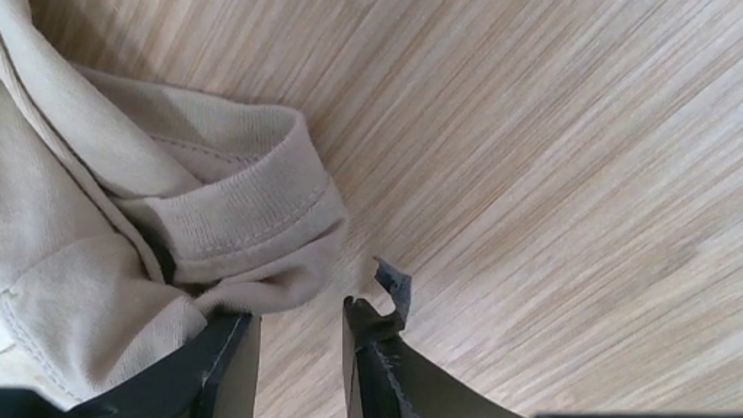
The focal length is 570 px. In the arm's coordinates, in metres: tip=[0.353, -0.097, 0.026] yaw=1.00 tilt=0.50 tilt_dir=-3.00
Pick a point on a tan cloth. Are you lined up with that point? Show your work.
Tan cloth: pixel (8, 179)
Where the gripper would land: (298, 314)
Gap right in the image ≈ -0.074 m
Gap up in the image ≈ 0.032 m
Image right, in the arm's axes = (cos(yaw), sin(yaw)) = (cos(1.00), sin(1.00)) = (0.540, 0.841)
Image up, in the arm's axes = (-sin(yaw), cos(yaw)) = (-0.841, 0.540)
Move = gap right × image right + gap up × image up = -0.074 × (0.540, 0.841) + 0.032 × (-0.841, 0.540) = (-0.067, -0.045) m
Goal = tip + move = (0.353, -0.097) + (-0.067, -0.045) = (0.286, -0.142) m
Length of the move = √((-0.067)² + (-0.045)²) = 0.081 m
Lined up (within 0.02 m)? 0.081 ≥ 0.02, so no
